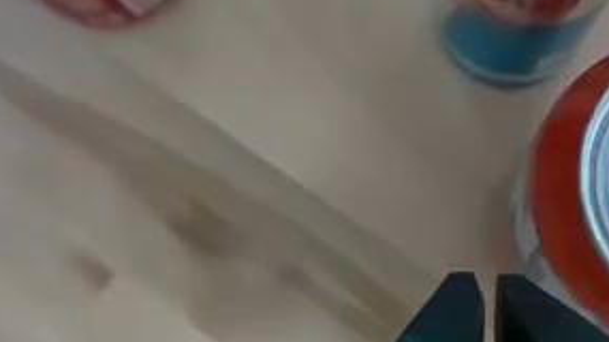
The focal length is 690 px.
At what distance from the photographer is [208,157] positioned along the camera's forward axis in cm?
30.7

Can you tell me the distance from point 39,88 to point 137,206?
2.68 inches

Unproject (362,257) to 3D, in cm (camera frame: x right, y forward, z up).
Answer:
(2.5, 28.9, -3.6)

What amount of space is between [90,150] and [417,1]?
6.05 inches

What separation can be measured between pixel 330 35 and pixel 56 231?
145 millimetres

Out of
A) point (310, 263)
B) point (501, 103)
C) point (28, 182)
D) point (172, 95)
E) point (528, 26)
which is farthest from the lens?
point (28, 182)

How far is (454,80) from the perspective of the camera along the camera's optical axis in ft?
0.815

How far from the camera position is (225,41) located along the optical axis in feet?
0.871

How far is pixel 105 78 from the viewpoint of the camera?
0.321 meters

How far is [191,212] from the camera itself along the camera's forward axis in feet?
0.999

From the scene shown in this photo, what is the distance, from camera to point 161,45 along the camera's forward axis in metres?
0.269

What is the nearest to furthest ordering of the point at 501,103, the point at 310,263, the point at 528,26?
the point at 528,26, the point at 501,103, the point at 310,263

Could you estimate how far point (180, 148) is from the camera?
1.016 feet

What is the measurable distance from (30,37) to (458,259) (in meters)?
0.212

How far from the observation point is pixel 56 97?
0.323 metres

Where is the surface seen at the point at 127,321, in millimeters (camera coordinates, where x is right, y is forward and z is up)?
(-71, 302, -62)

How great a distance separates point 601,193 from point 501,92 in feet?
0.427

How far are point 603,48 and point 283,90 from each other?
0.118 meters

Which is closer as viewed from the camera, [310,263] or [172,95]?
[172,95]

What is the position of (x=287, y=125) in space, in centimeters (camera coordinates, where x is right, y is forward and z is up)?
(-0.5, 25.6, 1.6)

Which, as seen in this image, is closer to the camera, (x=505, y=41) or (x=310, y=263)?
(x=505, y=41)

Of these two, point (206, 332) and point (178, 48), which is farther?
point (206, 332)

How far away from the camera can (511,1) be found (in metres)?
0.171
